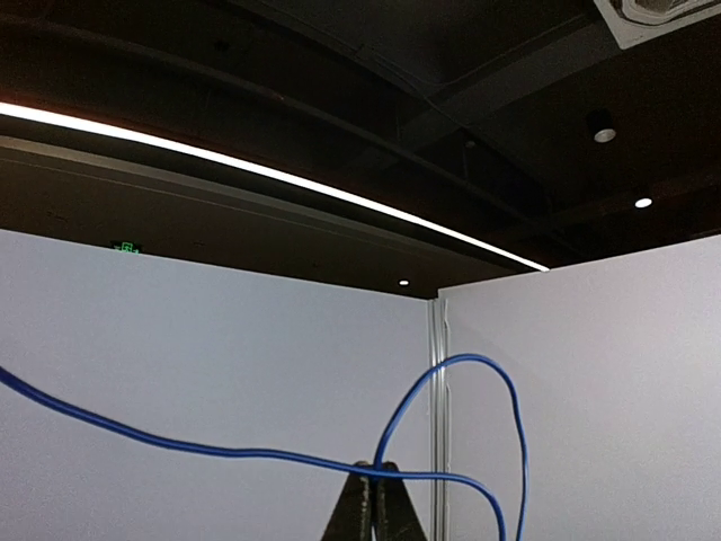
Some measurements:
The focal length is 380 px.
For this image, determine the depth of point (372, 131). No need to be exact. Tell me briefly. Approximately 2.5 m.
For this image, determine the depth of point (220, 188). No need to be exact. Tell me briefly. Approximately 2.6 m.
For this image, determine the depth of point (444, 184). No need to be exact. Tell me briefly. Approximately 3.3 m.
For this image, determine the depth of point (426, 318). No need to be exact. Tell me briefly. Approximately 1.0 m.
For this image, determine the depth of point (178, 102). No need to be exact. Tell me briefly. Approximately 2.1 m.
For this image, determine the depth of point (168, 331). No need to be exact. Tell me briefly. Approximately 0.6 m.
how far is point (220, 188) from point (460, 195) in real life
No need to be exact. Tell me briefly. Approximately 2.1 m.
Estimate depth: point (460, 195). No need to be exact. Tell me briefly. Approximately 3.4 m.
